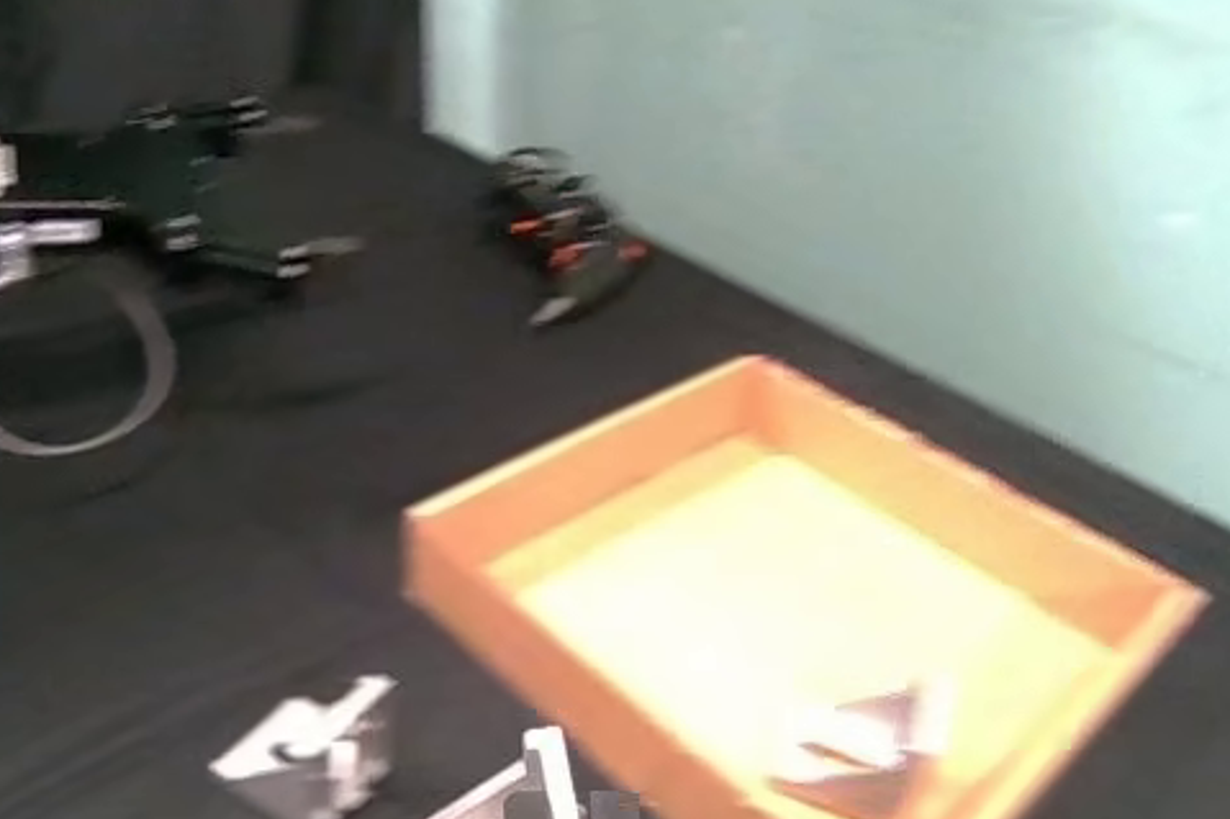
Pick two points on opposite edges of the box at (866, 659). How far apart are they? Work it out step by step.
Physical span ≈ 20.4 cm
Edges: (592, 427), (1031, 799)
Apparent span = sqrt((1031 - 592)^2 + (799 - 427)^2) = 575 px
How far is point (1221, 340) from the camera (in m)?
0.68
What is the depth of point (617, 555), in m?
0.41
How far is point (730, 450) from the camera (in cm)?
47.4
